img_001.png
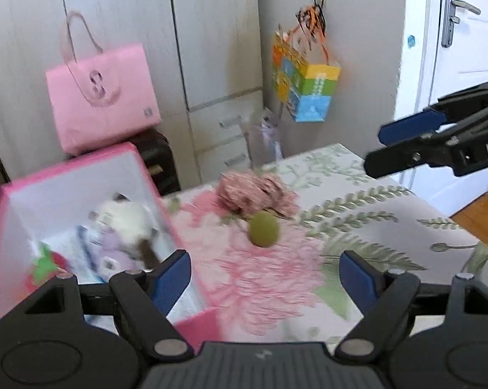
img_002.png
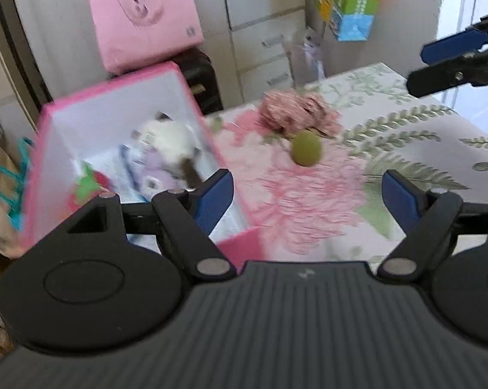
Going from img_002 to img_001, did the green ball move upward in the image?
No
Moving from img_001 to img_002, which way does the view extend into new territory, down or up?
Down
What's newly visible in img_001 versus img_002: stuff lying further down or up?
Up
